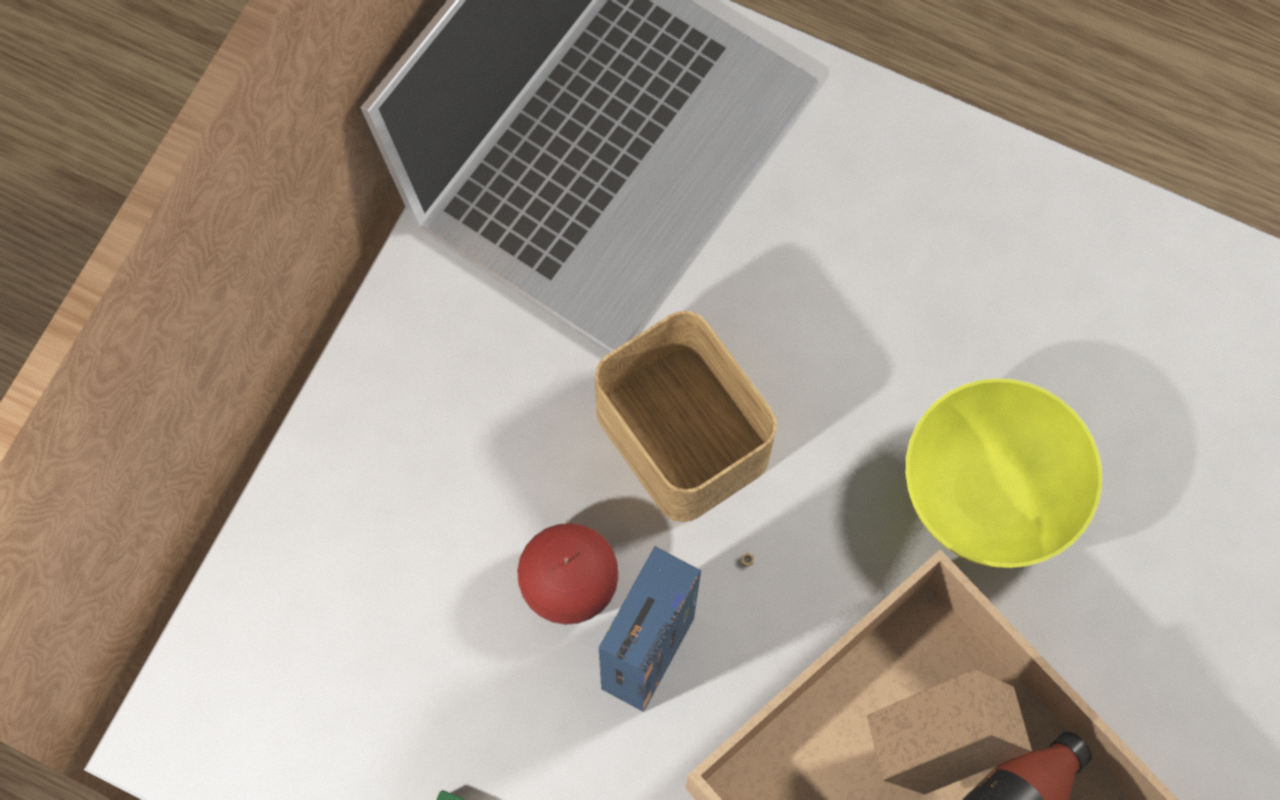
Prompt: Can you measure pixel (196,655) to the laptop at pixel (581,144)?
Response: 53 cm

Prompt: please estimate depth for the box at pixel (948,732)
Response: 149 cm

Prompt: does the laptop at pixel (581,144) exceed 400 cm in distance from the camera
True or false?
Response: False

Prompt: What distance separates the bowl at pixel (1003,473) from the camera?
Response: 166 cm

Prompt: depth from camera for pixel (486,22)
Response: 163 cm

